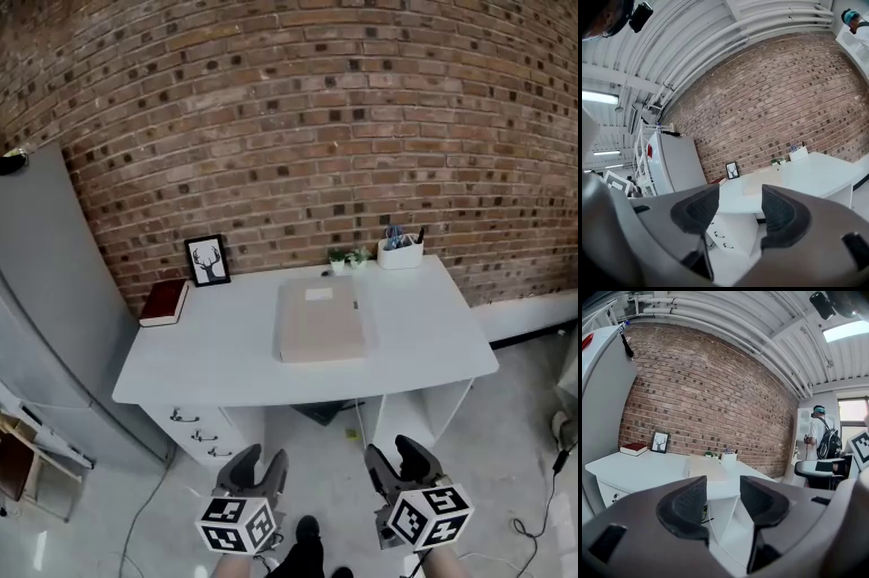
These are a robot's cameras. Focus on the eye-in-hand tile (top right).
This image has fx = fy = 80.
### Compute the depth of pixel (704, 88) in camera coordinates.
~1311 millimeters

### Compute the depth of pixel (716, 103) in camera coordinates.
~1181 millimeters

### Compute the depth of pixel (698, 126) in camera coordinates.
~1365 millimeters

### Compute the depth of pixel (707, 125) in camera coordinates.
~1267 millimeters

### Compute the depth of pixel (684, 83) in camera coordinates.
~1348 millimeters

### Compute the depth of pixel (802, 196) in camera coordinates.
~44 millimeters

